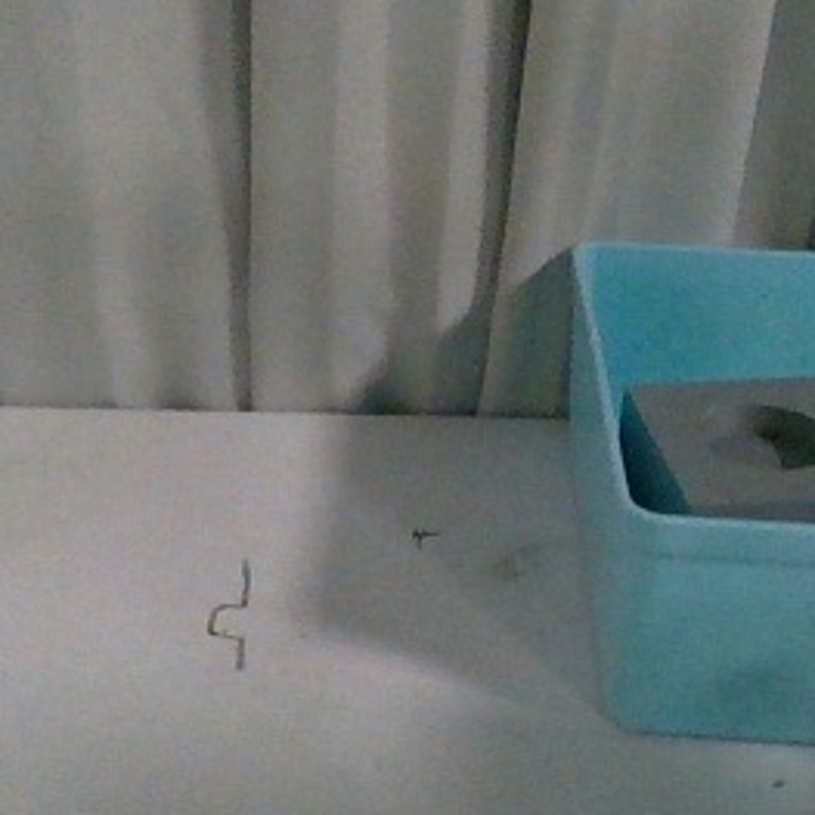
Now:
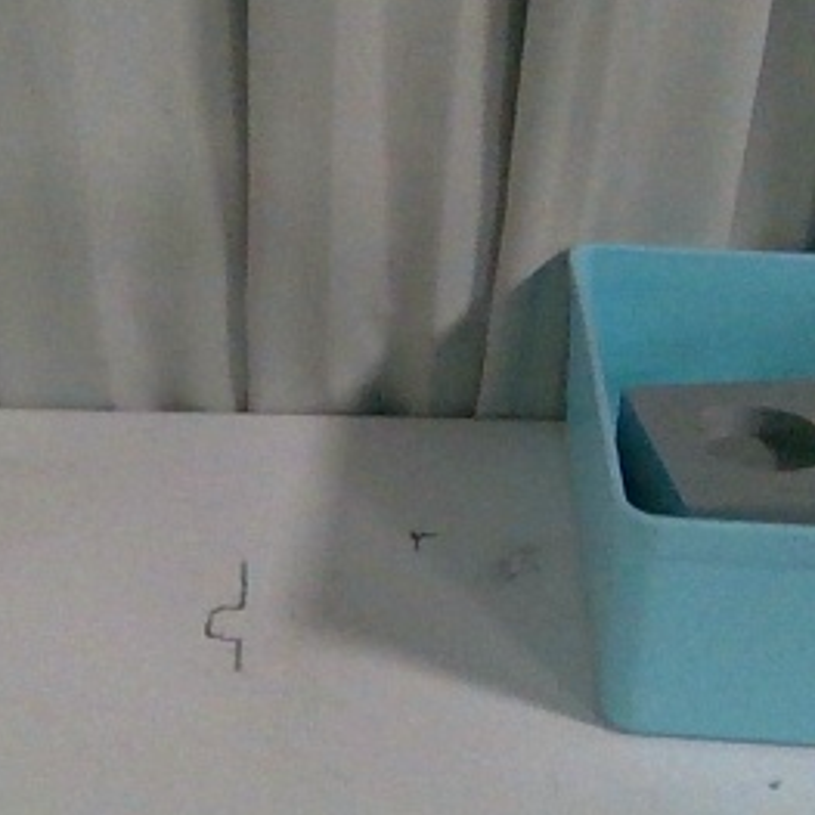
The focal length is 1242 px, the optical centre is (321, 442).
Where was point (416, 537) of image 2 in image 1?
[419, 536]
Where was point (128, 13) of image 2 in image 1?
[131, 11]
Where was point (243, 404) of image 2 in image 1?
[245, 402]
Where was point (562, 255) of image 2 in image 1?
[565, 254]
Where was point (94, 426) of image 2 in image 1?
[96, 424]
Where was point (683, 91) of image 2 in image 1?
[686, 90]
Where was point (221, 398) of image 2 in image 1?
[224, 396]
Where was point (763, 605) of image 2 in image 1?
[767, 604]
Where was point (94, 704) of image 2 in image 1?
[96, 703]
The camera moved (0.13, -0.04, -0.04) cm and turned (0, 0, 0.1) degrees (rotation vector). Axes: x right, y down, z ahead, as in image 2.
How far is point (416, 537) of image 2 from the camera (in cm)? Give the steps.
Same point in image 1: (419, 536)
Lens distortion: small
Corrected for the turn = (419, 536) rotated by (0, 0, -0.1) degrees = (419, 536)
Shift in x = 419 - 416 = 3 px, too small to triangulate
Depth ≈ 57.0 cm
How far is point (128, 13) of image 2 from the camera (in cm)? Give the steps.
Same point in image 1: (131, 11)
Lens distortion: small
Corrected for the turn = (131, 11) rotated by (0, 0, -0.1) degrees = (130, 11)
Shift in x = 130 - 128 = 2 px, too small to triangulate
Depth ≈ 54.1 cm
